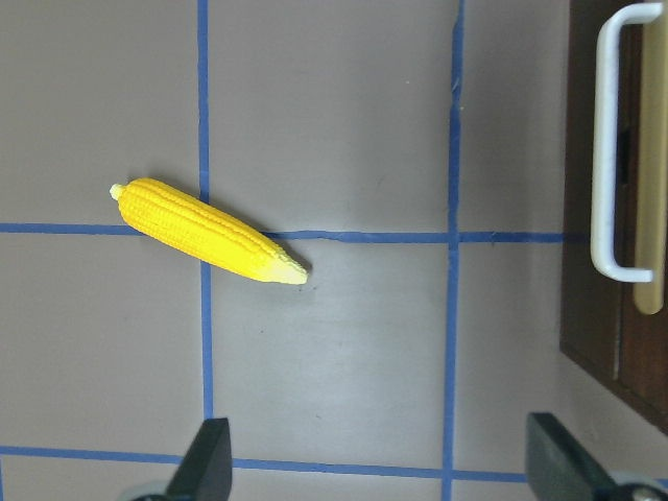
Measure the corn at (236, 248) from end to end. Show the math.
Actual size: about 19.7 cm
Edge pixels: (112, 188), (305, 282)
Size in pixels = sqrt((305 - 112)^2 + (282 - 188)^2) = 215 px
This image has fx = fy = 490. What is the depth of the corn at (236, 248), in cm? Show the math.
Distance = focal length * actual size / size in pixels = 490 * 19.7 / 215 = 44.9 cm
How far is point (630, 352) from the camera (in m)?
0.335
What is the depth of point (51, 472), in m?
0.522
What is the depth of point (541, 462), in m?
0.131
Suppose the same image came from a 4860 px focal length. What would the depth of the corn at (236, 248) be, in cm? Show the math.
Distance = focal length * actual size / size in pixels = 4860 * 19.7 / 215 = 445.3 cm
